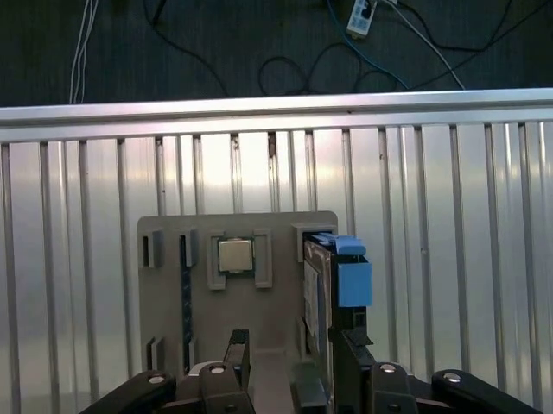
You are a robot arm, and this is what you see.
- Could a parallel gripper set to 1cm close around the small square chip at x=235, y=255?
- no
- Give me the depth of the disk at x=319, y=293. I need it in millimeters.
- 248mm
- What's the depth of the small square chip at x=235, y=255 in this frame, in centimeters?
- 34.1cm
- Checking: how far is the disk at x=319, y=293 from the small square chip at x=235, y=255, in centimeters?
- 11.8cm
